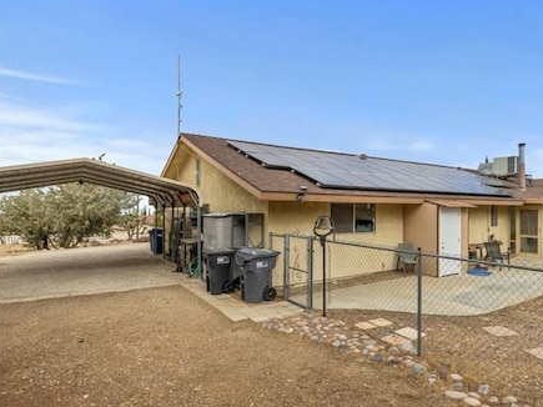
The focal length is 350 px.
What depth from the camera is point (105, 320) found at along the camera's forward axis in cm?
651

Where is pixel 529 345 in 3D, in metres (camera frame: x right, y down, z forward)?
(3.64, 2.00, 4.56)

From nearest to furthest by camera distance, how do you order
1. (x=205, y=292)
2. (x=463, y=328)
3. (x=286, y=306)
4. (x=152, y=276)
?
(x=463, y=328)
(x=286, y=306)
(x=205, y=292)
(x=152, y=276)

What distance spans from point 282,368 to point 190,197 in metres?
8.10

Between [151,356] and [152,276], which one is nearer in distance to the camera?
[151,356]

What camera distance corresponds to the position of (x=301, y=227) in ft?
29.2

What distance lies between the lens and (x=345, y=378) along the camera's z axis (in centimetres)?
388

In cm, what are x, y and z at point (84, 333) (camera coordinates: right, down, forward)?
(-290, 206, 583)

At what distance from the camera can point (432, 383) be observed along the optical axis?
11.9 feet

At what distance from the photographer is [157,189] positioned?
13118 mm

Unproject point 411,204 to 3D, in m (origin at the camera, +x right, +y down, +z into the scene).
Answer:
(4.22, 0.02, 10.23)

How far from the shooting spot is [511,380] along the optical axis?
3.64 meters

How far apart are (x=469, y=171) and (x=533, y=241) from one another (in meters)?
6.38

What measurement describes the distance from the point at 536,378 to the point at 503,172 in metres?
16.2

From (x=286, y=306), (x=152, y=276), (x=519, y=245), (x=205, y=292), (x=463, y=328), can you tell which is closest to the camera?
(x=463, y=328)

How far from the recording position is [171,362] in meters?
4.59

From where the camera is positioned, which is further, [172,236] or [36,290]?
[172,236]

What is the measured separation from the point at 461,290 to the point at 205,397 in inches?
266

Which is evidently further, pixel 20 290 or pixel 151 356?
pixel 20 290

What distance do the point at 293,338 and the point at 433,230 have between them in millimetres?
6316

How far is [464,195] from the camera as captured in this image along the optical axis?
448 inches

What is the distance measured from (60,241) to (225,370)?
2095 centimetres

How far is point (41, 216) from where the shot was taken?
2064 centimetres
